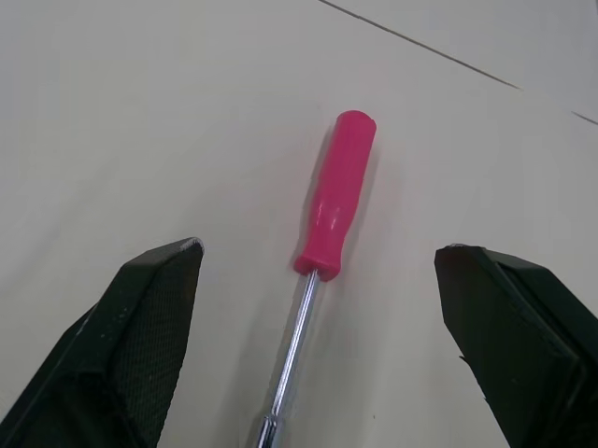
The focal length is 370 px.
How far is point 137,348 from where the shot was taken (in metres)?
0.062

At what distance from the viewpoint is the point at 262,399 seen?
0.420ft

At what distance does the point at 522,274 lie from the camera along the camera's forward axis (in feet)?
0.229

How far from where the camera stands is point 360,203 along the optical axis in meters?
0.173

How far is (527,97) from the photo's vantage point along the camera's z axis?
0.816ft

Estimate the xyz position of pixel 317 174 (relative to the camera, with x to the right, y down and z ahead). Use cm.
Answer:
(0.9, -2.7, 17.5)

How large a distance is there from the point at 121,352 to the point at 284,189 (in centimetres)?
11.9

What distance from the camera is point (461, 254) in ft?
0.276

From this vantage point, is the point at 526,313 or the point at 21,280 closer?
the point at 526,313

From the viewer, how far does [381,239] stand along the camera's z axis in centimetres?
16.8

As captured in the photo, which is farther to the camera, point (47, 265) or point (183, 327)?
point (47, 265)

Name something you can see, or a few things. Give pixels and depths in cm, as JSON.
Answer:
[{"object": "pink-handled screwdriver", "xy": [336, 201], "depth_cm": 15.6}]

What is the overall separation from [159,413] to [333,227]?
98mm

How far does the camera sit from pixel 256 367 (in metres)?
0.132

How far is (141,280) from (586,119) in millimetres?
314

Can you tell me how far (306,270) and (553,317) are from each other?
0.320 feet

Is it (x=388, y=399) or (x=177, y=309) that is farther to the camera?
(x=388, y=399)

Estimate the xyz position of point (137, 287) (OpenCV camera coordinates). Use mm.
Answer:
(-29, 11, 67)
